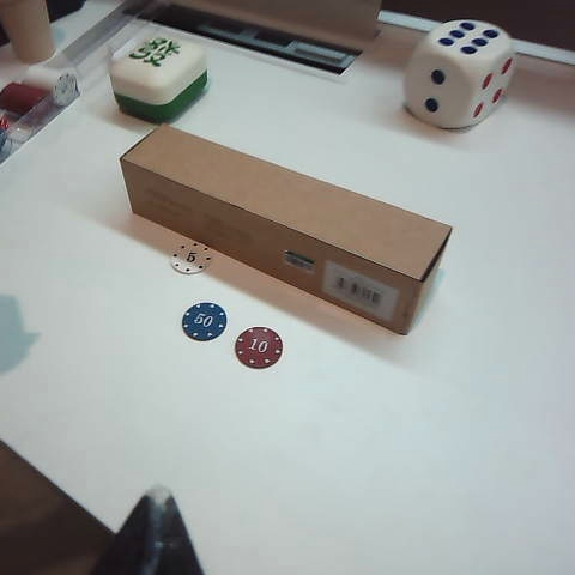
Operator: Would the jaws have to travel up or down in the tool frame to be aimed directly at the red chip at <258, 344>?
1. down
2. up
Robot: 1.
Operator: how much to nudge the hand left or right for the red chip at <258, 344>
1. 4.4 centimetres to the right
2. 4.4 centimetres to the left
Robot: 1.
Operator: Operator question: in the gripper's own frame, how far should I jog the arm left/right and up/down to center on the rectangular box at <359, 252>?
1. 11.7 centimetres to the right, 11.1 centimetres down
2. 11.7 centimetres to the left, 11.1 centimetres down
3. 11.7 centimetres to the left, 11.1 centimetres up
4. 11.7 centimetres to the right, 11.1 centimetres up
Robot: 1.
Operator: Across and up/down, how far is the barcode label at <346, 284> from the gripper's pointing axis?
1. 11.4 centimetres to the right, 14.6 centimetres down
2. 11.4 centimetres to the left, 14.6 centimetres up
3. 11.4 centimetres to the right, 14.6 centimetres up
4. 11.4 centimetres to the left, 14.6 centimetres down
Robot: 1.
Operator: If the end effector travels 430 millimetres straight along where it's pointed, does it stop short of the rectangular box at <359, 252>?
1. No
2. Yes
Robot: 1.
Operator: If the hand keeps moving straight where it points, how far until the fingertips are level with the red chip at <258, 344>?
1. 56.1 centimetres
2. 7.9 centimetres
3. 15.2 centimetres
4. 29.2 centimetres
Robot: 4.
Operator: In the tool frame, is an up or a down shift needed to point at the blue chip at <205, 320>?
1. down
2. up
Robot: 1.
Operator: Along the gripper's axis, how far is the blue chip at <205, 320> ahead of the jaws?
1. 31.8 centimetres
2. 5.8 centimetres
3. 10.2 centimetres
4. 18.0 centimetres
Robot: 1.
